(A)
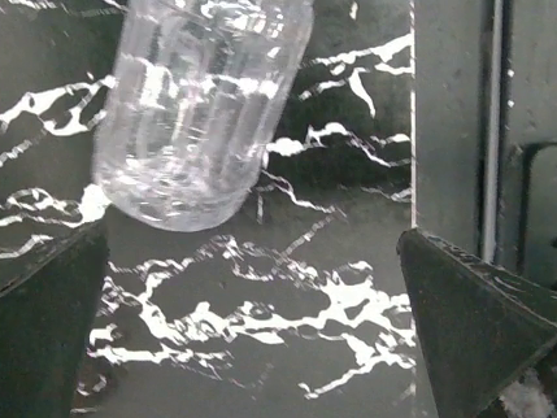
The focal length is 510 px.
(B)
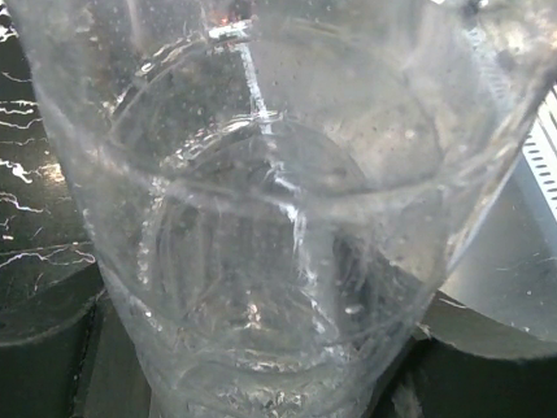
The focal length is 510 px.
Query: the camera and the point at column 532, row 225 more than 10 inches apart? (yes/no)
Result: yes
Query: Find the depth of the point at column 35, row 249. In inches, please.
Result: about 16.8 inches
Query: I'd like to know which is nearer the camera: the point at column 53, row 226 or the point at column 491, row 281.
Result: the point at column 53, row 226
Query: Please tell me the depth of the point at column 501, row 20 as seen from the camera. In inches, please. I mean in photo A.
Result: about 9.3 inches
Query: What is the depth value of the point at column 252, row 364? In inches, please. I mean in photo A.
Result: about 12.3 inches
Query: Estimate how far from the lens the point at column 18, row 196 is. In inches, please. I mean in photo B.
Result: about 17.2 inches
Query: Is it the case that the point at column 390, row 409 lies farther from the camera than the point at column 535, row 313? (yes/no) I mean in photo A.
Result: yes
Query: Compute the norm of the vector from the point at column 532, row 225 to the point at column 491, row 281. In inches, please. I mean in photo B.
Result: about 4.2 inches
